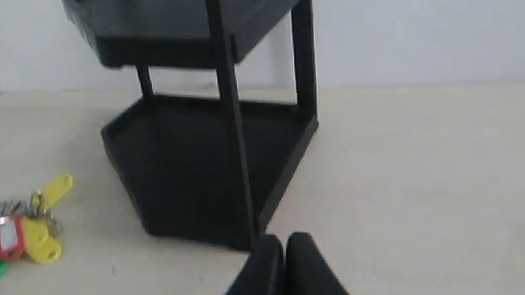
Question: Under 700 mm from my fingertips to the rack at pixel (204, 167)? (Y/N)
Answer: Y

